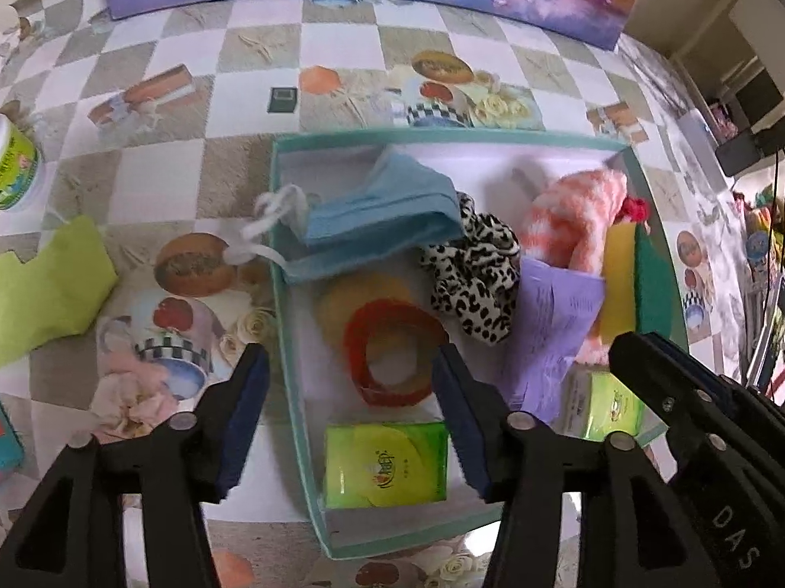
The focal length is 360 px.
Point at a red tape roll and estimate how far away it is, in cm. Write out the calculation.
Location: (384, 315)
Edge pixels: (373, 405), (407, 302)
Size in pixels = sqrt((407 - 373)^2 + (405 - 302)^2) = 108 px
Real size: about 5.5 cm
Depth = focal length * real size / size in pixels = 360 * 5.5 / 108 = 18.3 cm
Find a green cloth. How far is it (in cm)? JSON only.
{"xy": [52, 296], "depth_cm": 18.1}
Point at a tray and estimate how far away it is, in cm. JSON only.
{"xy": [502, 168], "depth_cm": 24.1}
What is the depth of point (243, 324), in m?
0.199
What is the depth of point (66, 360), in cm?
17.8
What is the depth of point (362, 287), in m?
0.191
